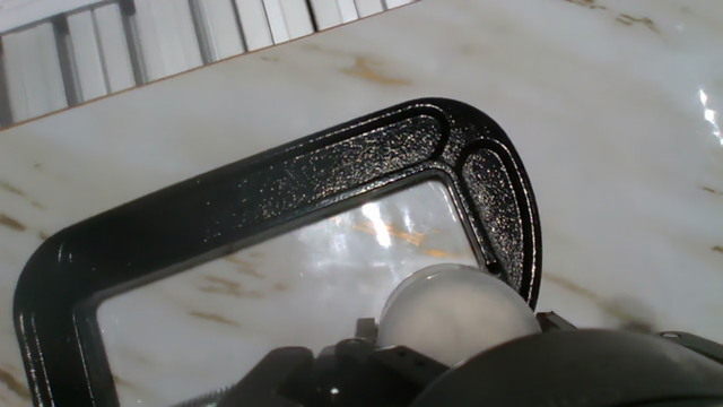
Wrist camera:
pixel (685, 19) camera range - 30.9 cm
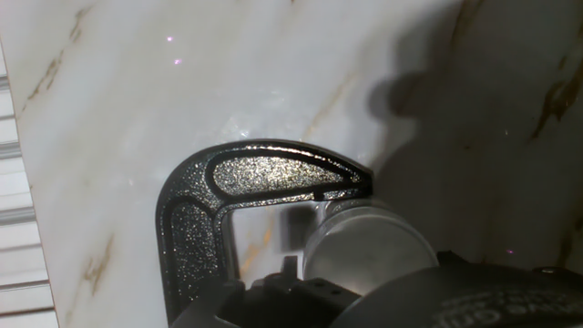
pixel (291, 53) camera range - 26.6 cm
